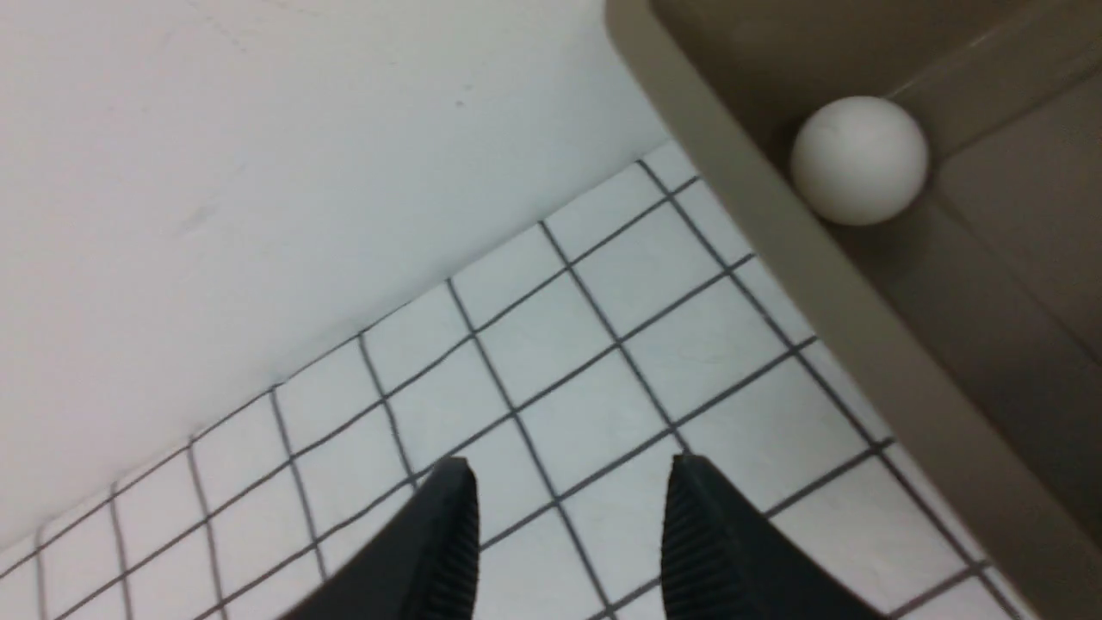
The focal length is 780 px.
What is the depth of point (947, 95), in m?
0.275
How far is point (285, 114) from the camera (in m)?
0.255
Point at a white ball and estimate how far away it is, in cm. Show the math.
Location: (858, 151)
Endpoints: (813, 114), (906, 207)
Size in pixels = sqrt((906 - 813)^2 + (207 - 114)^2) = 132 px
Physical size ≈ 4.2 cm
Depth = focal length * physical size / size in pixels = 780 * 4.2 / 132 = 24.8 cm
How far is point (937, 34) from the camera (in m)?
0.277
